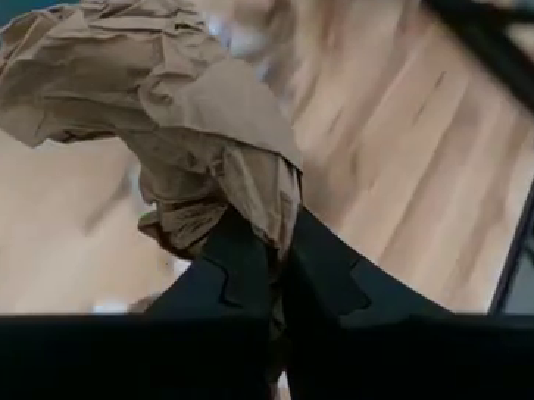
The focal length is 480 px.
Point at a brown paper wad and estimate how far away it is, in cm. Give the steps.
Pixel: (149, 108)
Opposite edges: (25, 15), (294, 210)
Size in pixels = sqrt((294 - 25)**2 + (210 - 15)**2) = 332 px
True size ~ 7.3 cm
Distance from the camera = focal length * true size / size in pixels = 480 * 7.3 / 332 = 10.6 cm
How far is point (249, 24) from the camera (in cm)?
51.3
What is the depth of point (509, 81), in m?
0.670
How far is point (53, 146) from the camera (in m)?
0.385
